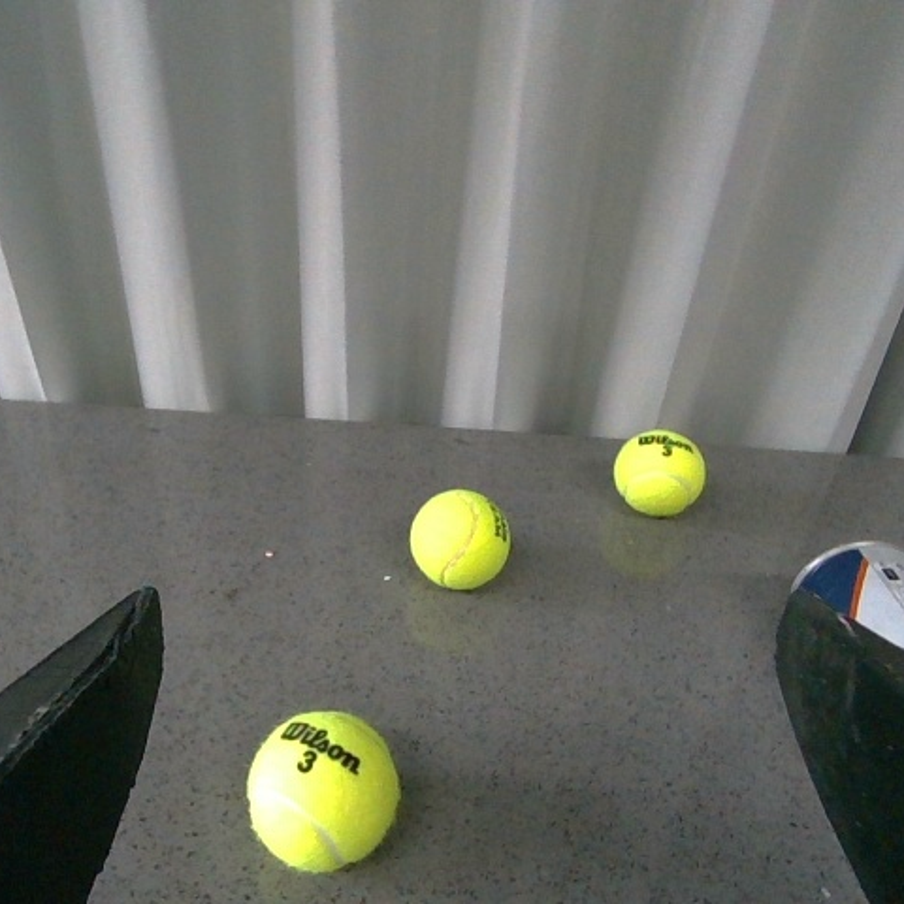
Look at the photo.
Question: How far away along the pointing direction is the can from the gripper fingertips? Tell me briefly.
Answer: 21.8 cm forward.

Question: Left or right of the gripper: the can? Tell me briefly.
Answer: From what I can see, right.

